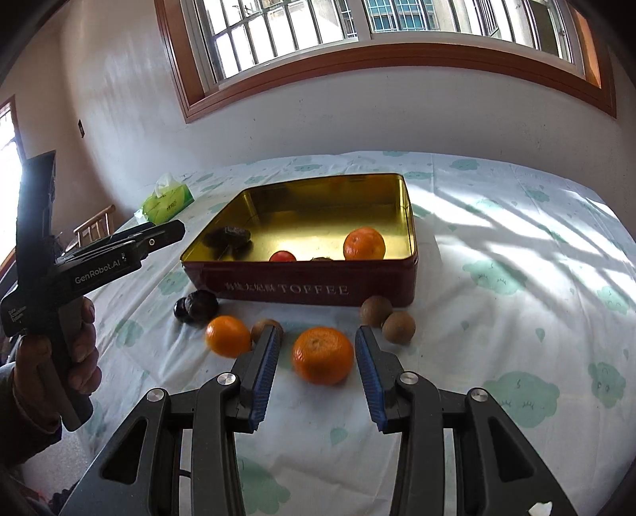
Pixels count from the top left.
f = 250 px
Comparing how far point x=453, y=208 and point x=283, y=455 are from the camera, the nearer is point x=283, y=455.
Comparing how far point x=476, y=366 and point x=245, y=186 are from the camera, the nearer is point x=476, y=366.
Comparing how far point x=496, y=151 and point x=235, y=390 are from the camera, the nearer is point x=235, y=390.
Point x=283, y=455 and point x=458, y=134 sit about 70 centimetres from each other.
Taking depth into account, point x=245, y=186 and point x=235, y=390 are 51 centimetres apart.
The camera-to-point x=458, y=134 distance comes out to 48 centimetres.
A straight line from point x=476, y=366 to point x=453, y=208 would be 23 centimetres long.
